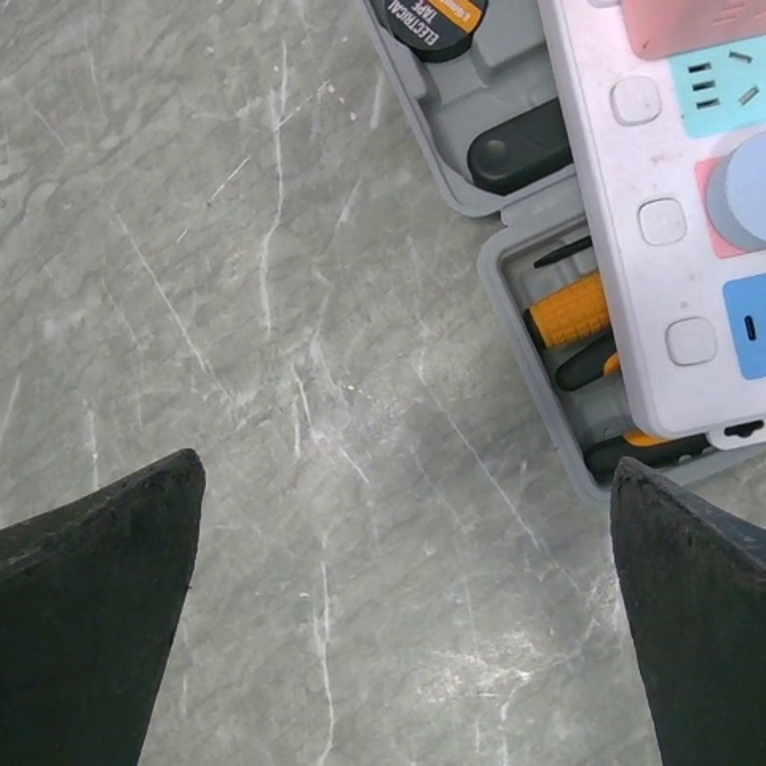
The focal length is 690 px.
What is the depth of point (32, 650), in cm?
8.6
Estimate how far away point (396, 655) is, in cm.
30.9
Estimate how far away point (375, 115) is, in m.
0.305
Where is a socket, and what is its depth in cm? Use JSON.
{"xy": [725, 75], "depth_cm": 23.1}
